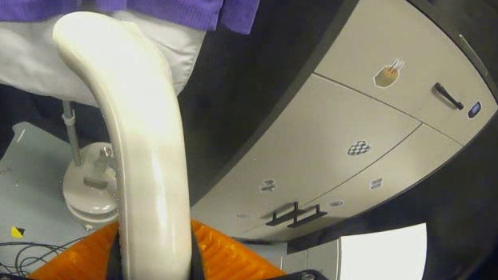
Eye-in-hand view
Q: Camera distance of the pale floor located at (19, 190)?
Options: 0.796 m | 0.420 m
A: 0.796 m
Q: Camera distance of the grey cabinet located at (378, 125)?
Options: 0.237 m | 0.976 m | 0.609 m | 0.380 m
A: 0.380 m
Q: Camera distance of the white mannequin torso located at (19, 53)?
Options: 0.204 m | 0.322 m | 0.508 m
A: 0.204 m
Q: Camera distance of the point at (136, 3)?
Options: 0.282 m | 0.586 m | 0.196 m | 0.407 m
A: 0.196 m
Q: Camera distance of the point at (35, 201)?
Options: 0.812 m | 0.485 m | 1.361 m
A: 0.812 m
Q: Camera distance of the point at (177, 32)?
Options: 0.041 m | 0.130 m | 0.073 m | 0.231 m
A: 0.231 m
